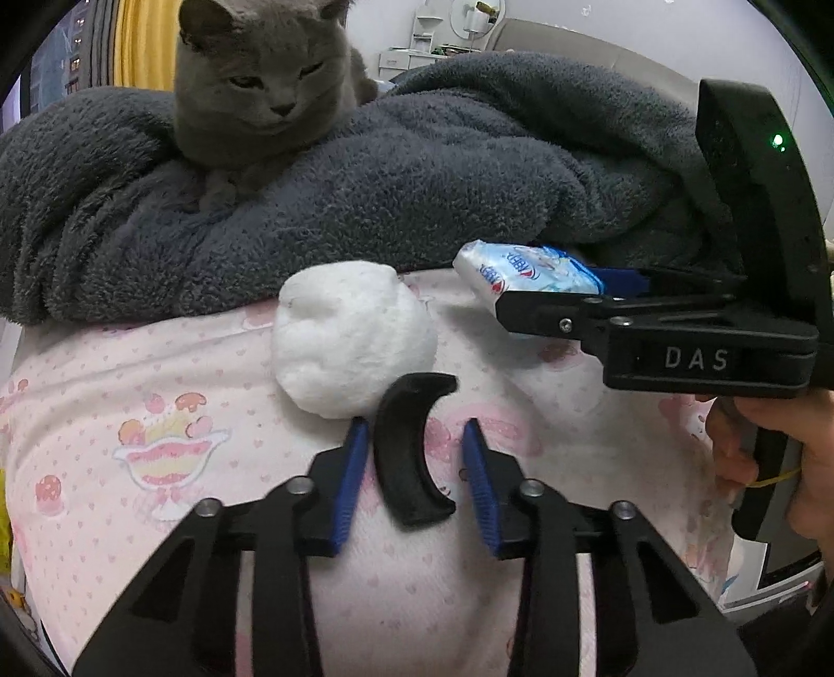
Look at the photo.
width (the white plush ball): 5.9 cm
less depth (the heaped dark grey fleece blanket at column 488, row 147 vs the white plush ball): the white plush ball
